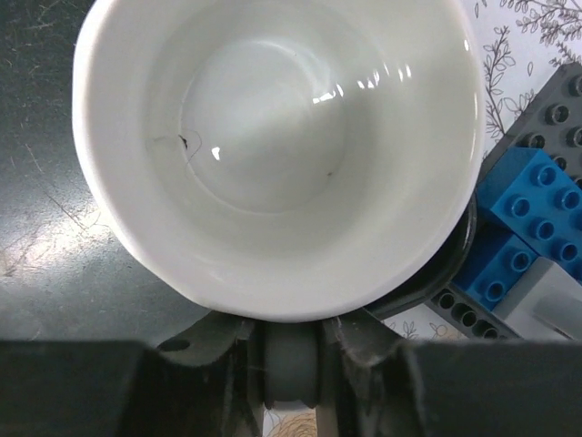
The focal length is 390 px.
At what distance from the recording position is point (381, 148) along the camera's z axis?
115 mm

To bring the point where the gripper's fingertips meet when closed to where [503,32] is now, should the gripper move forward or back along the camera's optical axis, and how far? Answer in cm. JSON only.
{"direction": "forward", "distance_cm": 2.5}

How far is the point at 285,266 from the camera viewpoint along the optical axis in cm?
10.5

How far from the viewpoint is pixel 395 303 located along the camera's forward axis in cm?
16.5

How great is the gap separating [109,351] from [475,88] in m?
0.090

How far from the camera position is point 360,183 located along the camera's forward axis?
4.70 inches

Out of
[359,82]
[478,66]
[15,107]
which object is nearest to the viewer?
[478,66]

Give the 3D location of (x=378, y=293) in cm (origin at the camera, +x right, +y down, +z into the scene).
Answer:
(2.1, 1.8, 9.5)

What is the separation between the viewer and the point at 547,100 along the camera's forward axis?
17.5 cm

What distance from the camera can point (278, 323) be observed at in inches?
4.03

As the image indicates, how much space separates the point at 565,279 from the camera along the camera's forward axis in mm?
159

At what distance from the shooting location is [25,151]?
0.513 ft

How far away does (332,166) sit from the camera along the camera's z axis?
131 mm

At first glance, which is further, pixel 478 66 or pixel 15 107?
pixel 15 107

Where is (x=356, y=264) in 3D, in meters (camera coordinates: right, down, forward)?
(0.017, 0.012, 0.101)

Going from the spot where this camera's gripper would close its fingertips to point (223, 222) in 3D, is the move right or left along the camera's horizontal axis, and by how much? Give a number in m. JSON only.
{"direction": "left", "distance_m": 0.020}

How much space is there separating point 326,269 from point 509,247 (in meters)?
0.103

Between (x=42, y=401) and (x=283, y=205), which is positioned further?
(x=283, y=205)

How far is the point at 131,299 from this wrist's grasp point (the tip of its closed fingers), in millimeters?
77

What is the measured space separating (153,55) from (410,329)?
0.170 meters

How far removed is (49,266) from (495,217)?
0.189 meters

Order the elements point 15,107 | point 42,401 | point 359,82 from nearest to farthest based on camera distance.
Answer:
point 42,401 < point 359,82 < point 15,107

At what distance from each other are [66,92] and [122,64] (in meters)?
0.088

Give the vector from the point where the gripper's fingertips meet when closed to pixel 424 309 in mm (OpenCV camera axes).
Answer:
(67, 26, 48)

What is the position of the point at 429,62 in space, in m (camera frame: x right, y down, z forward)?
(0.034, -0.038, 0.096)

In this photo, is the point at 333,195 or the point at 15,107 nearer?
the point at 333,195

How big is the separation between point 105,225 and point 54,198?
0.022 metres
